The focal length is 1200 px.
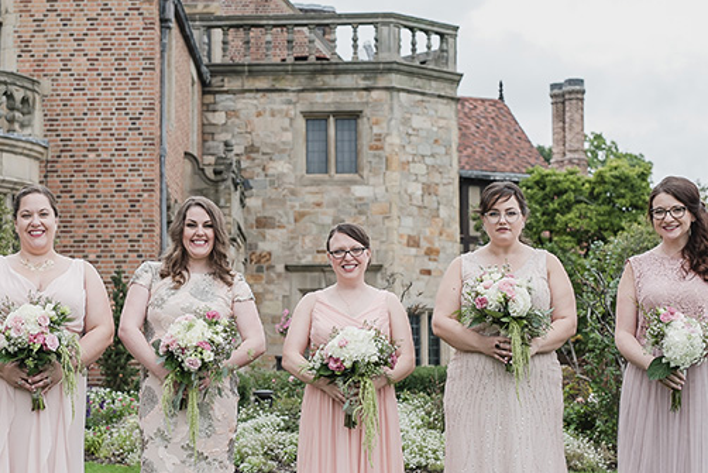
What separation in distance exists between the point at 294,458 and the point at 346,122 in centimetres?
1111

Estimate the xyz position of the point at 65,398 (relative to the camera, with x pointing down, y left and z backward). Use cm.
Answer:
(82, 146, -599)

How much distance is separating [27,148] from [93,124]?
3.78 feet

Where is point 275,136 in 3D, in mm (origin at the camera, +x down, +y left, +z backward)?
(-1877, 1471, -22457)

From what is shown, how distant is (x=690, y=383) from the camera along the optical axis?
631 cm

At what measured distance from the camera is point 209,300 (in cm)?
619

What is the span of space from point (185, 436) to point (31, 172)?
11.3 meters

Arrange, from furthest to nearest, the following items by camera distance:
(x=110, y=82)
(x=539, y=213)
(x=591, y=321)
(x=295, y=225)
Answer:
(x=539, y=213) → (x=295, y=225) → (x=110, y=82) → (x=591, y=321)

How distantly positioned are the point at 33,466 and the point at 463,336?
88.8 inches

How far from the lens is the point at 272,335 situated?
73.1 ft

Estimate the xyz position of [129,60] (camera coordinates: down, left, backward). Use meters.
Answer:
(-2.54, 3.24, -17.15)

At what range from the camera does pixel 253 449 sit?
12699 mm

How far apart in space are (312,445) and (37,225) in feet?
5.93

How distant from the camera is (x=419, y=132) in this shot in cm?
2292

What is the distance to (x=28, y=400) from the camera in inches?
233

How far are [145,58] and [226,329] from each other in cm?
1170

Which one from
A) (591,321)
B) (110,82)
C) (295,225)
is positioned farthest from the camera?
(295,225)

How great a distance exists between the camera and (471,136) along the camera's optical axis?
105 feet

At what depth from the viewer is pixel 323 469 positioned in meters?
6.15

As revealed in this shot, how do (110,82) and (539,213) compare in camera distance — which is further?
(539,213)

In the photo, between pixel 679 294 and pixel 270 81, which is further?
pixel 270 81

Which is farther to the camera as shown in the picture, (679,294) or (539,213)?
(539,213)

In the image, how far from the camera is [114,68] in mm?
17164
